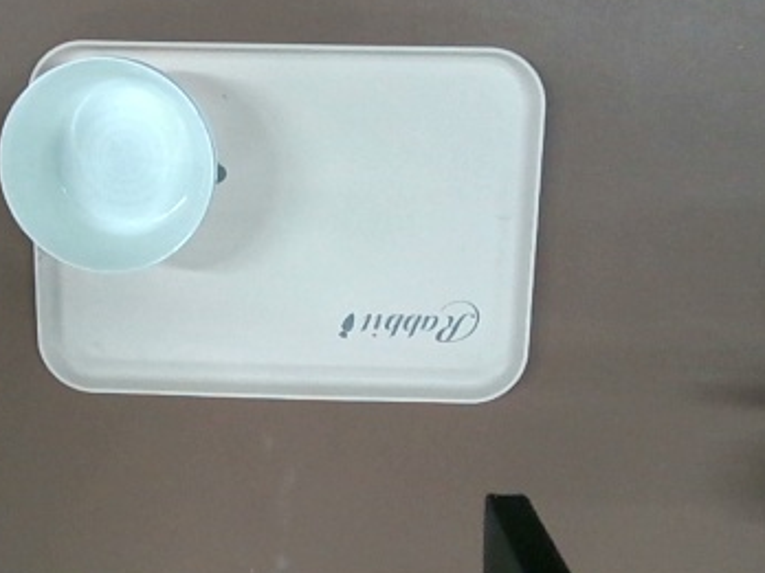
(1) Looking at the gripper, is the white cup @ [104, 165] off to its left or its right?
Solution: left
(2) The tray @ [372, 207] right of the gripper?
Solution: yes
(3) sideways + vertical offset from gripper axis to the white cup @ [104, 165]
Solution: left: 100 mm / up: 47 mm
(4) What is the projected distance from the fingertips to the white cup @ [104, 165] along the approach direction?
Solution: 346 mm
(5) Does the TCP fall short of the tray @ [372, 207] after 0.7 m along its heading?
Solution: no
